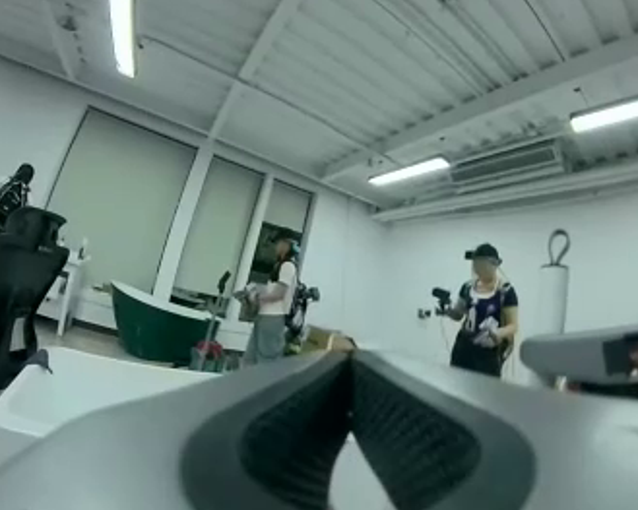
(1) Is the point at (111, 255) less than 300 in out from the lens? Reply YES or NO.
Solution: YES
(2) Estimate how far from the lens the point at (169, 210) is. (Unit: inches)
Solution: 134.9 in
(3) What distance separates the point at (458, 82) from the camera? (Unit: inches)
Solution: 75.0 in
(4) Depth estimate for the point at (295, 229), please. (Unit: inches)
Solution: 168.5 in
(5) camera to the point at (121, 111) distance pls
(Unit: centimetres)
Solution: 301.9 cm
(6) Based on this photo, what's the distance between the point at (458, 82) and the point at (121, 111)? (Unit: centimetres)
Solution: 381.9 cm
